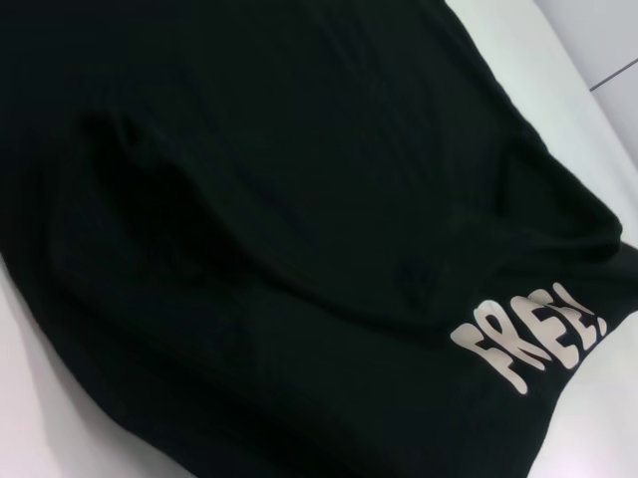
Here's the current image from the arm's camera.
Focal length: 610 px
- How far from the camera would you say point <298, 256> is? Answer in a sentence.
- In this image, the depth of point <298, 256> is roughly 29.8 cm.
- Is the shirt near <280, 199> nearer to the point the photo was taken from than point <567, 32>?
- Yes.
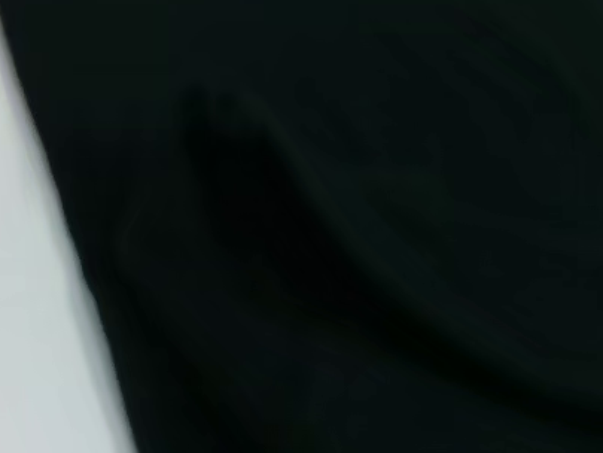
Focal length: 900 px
- How far from the camera would you say point <383, 228> is? Answer in a sentence.
- In this image, the depth of point <383, 228> is roughly 31.7 cm.
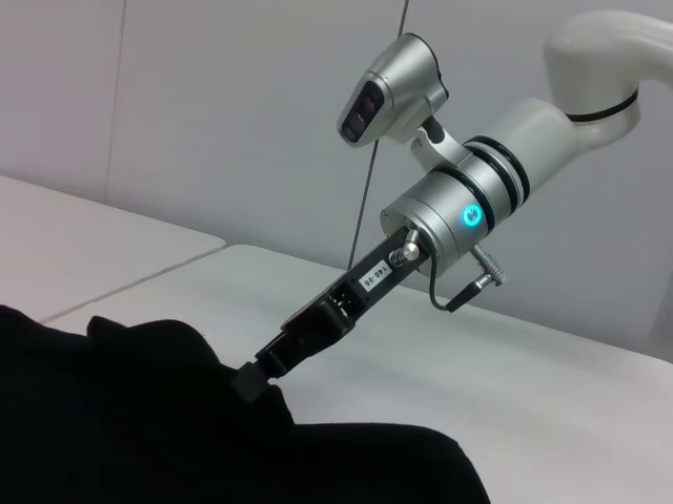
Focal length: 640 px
- How far from the camera would you say the shirt near <126, 441> is? Answer in a sentence.
- In this image, the depth of the shirt near <126, 441> is roughly 38.6 cm.
